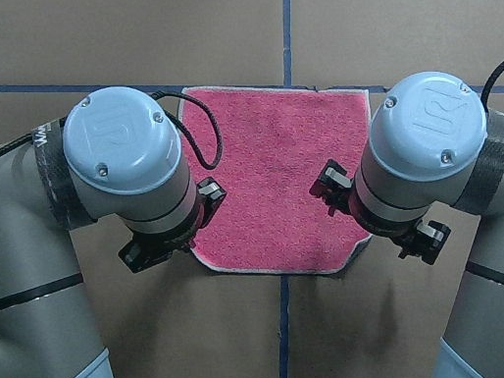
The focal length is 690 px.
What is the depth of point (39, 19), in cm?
93.1
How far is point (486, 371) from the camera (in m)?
0.482
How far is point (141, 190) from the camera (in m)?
0.501
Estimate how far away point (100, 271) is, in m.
0.815
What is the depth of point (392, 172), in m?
0.505
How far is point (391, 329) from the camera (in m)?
0.790
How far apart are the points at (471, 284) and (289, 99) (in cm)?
44.5
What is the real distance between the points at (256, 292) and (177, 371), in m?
0.124
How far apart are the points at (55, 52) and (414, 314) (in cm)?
57.3
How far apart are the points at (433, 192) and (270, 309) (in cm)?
34.5
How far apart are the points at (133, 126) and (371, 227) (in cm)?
25.9
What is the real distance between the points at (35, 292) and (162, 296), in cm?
31.9
